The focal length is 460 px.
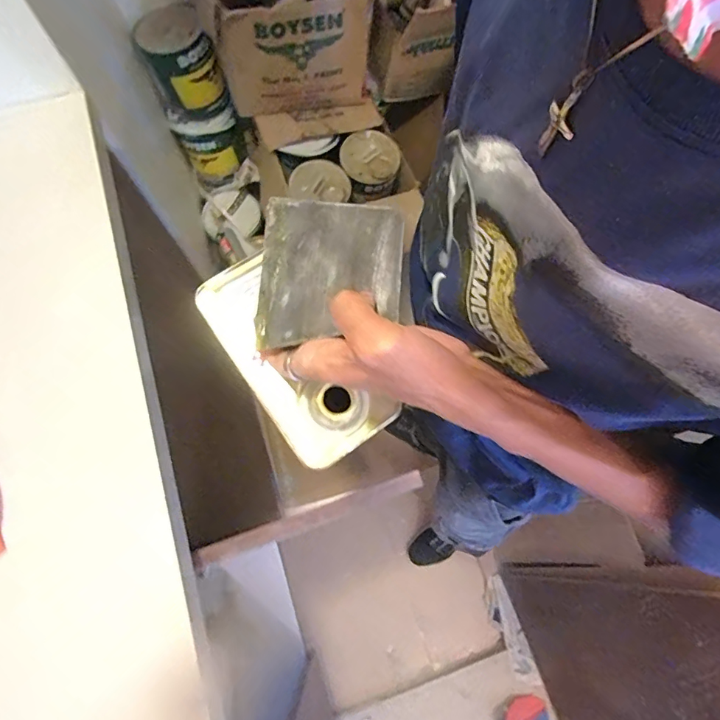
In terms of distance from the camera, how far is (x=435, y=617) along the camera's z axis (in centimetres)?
125.8

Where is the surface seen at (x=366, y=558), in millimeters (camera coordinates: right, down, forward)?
(19, 550, 1284)

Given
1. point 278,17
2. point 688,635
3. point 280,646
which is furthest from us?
point 280,646

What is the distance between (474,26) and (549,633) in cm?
137.5

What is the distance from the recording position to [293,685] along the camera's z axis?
1.105 m

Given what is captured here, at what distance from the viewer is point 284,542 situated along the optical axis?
1277mm

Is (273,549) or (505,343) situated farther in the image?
(273,549)

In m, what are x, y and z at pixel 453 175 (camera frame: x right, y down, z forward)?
(0.068, -0.135, 0.330)

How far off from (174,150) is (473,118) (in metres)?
1.305

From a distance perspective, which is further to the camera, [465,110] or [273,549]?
[273,549]

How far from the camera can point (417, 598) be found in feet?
4.156

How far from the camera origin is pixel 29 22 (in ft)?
2.631

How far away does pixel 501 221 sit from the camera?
10.43 inches

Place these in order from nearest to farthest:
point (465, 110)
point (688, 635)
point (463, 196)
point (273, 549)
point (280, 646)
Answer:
point (465, 110)
point (463, 196)
point (688, 635)
point (280, 646)
point (273, 549)

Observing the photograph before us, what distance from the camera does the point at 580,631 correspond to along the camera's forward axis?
1.092 m

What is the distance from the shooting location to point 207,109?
124.6 cm

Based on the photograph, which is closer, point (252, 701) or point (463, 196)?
point (463, 196)

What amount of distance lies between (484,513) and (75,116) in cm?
89.3

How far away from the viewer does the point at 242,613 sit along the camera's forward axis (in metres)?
1.155

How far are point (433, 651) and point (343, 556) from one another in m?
0.340

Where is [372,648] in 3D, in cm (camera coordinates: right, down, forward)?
(3.3, 75.8, 122.5)

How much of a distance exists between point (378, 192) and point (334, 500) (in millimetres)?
884

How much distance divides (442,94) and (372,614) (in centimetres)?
152.3
